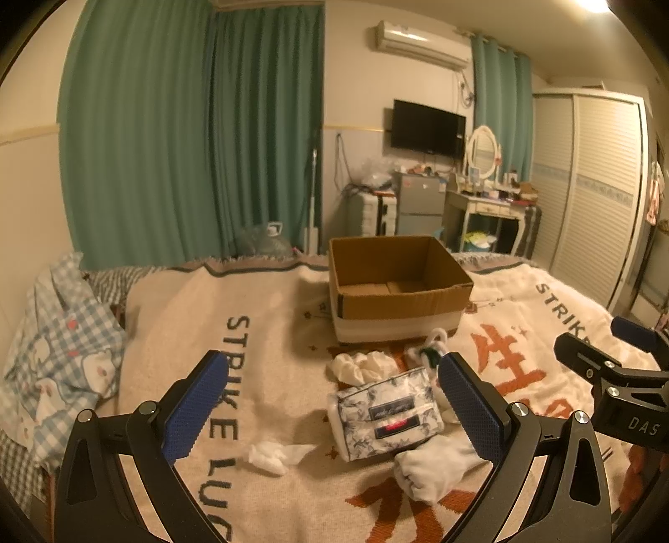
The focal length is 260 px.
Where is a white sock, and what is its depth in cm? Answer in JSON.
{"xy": [435, 469], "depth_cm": 18.5}
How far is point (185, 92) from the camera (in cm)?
108.4
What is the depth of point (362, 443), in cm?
22.3
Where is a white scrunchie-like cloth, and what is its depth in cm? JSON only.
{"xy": [361, 366], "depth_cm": 33.8}
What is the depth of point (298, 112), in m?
1.736
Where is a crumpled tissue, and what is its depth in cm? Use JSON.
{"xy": [271, 455], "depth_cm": 22.9}
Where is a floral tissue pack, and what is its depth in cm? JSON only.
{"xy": [386, 414], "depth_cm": 23.6}
